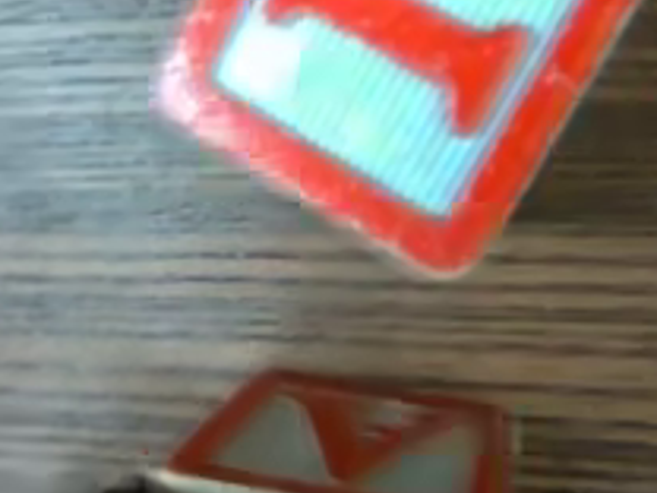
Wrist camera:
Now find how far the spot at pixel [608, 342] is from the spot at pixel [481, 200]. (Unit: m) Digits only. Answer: 0.038
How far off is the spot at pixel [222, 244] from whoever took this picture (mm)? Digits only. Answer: 118
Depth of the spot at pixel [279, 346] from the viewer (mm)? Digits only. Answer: 118
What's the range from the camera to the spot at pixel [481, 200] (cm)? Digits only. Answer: 7.8
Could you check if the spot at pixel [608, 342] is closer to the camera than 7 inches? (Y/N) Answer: Y
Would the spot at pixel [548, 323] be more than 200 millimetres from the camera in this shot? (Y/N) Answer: N
